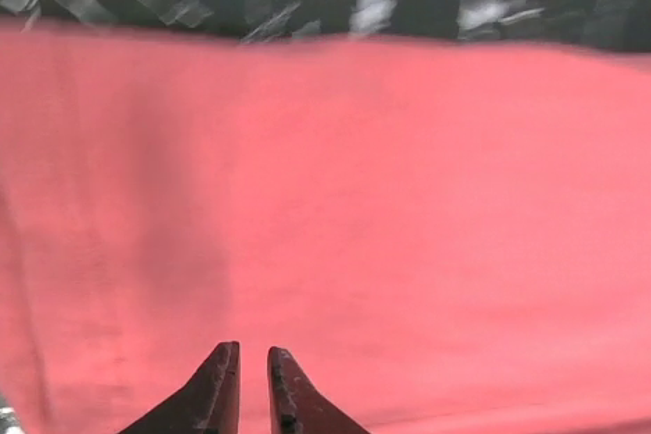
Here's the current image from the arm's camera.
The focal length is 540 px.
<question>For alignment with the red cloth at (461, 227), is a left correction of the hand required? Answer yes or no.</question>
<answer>No.</answer>
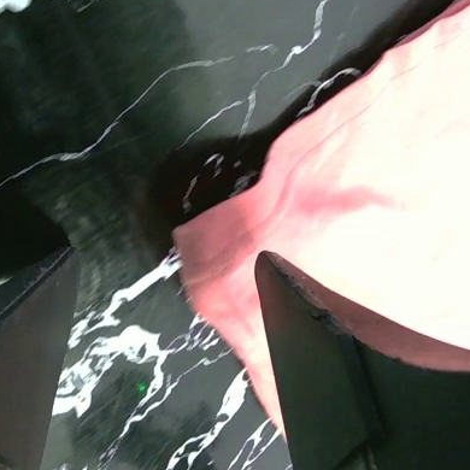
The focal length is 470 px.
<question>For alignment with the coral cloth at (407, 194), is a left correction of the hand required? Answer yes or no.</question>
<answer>No.</answer>
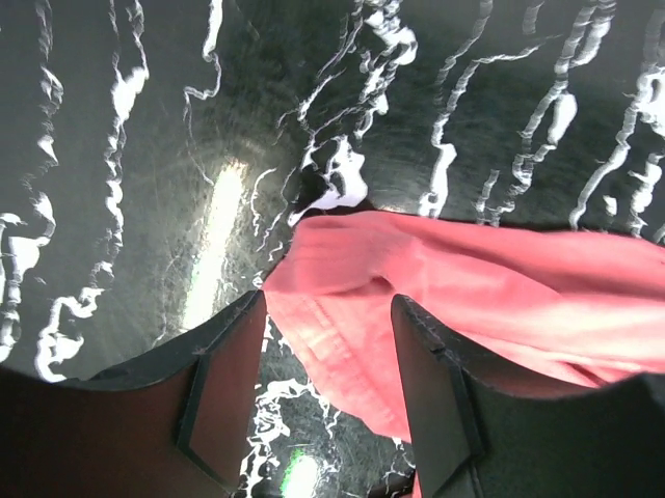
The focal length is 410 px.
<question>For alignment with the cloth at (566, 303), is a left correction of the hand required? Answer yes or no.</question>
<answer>No.</answer>
